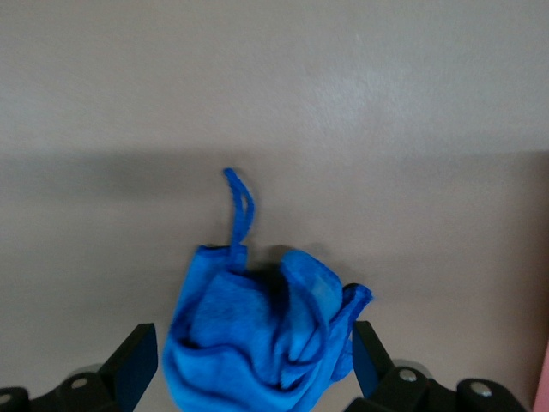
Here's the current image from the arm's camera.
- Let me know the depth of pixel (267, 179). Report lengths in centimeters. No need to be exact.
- Around 21 centimeters.
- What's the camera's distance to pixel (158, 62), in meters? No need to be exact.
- 0.19 meters from the camera.
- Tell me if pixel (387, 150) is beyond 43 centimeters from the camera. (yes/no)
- No.
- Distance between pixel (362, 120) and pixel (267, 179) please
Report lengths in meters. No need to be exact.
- Somewhere around 0.07 meters.
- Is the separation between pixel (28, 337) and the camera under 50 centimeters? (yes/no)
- Yes.
